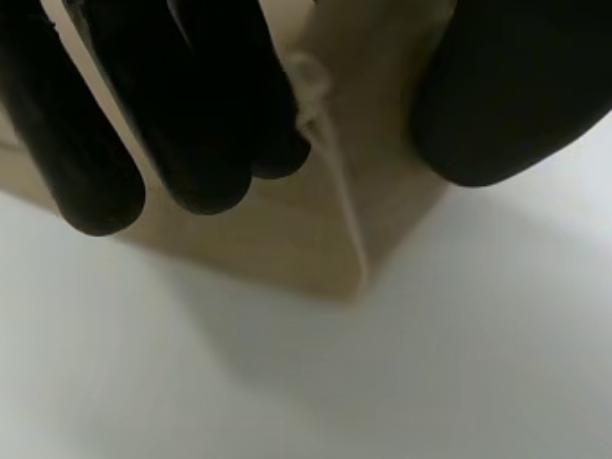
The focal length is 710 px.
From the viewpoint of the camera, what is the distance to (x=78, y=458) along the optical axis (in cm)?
24.6

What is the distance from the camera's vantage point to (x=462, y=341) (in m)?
0.233

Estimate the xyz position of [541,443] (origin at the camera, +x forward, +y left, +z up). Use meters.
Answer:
(0.220, -0.073, -0.067)

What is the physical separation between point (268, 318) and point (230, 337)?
0.015 m

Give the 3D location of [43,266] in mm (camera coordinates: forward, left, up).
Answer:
(270, 102, -14)

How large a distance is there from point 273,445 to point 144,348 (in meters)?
0.058

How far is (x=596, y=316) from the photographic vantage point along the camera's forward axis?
229mm

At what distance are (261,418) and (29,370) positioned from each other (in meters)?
0.090

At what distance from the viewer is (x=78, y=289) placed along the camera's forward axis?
263 millimetres

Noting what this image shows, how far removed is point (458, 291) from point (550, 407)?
0.046m

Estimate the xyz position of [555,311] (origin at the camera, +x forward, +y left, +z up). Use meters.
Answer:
(0.231, -0.081, -0.027)

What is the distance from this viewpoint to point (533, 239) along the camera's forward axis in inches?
9.39

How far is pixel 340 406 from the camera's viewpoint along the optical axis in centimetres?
23.4

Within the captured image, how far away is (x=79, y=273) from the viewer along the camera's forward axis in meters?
0.266

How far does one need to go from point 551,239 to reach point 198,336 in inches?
4.95

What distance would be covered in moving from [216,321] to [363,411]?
0.060 metres

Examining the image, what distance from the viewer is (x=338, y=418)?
0.763ft

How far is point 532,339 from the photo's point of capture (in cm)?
23.0
